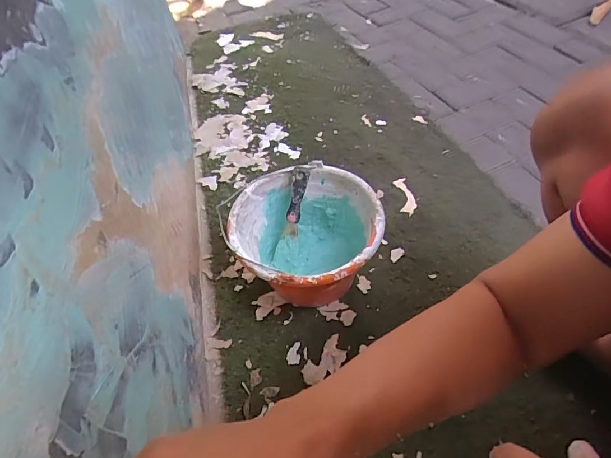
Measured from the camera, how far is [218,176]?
37.24 inches

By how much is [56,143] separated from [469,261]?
2.172ft

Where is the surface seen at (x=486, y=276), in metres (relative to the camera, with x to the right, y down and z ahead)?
(0.165, 0.043, 0.361)

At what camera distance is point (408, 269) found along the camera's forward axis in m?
0.748

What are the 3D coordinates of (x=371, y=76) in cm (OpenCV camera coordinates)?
(20.1, -46.0, 120.0)

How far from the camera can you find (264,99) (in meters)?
1.144

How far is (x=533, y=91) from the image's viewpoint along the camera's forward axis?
113.3 centimetres

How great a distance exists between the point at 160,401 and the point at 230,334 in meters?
0.244

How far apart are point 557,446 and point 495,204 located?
0.467m

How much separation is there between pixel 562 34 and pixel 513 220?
97.1 centimetres

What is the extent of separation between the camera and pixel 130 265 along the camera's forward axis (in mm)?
438

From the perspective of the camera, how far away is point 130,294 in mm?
425

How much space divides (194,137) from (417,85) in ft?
2.139

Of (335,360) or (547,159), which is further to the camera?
(335,360)

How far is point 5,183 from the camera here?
26.7cm

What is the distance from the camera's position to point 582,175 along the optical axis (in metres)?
0.387

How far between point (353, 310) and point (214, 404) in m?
0.273

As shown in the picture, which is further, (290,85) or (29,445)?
(290,85)

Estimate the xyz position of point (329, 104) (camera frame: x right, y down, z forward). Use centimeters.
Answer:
(6.6, -34.6, 110.2)

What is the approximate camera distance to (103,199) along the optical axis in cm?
41.0

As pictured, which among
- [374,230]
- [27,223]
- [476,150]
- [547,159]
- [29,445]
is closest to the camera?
[29,445]

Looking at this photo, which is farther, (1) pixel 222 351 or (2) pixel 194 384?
(1) pixel 222 351

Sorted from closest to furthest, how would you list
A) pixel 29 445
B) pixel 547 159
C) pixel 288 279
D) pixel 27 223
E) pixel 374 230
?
pixel 29 445 < pixel 27 223 < pixel 547 159 < pixel 288 279 < pixel 374 230
